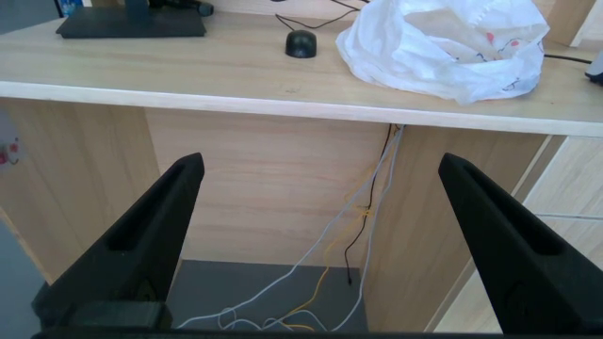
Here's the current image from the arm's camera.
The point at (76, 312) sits 6.3 centimetres from the camera.
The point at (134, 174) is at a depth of 85.1 centimetres.
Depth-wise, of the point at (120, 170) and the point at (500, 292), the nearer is the point at (500, 292).
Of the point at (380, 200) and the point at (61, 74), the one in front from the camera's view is the point at (61, 74).
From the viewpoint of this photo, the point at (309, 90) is 38.9 centimetres away.
